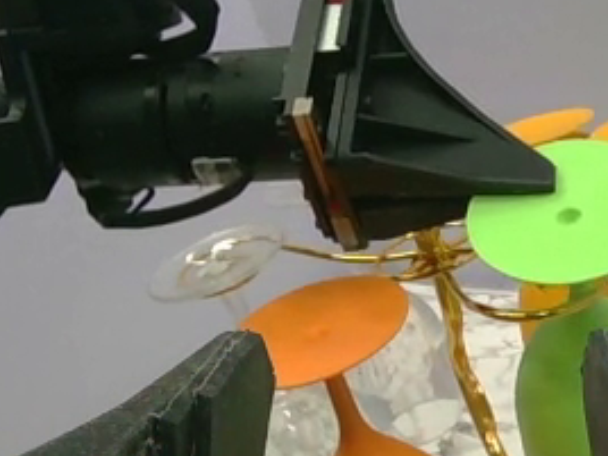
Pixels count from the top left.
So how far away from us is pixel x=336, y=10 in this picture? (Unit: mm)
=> 369 mm
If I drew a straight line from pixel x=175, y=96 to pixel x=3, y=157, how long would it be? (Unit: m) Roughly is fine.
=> 0.07 m
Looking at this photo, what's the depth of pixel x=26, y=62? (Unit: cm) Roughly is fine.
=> 37 cm
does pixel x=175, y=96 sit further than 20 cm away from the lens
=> Yep
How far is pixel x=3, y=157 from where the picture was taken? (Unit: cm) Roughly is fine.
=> 37 cm
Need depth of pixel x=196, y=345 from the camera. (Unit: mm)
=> 1053 mm
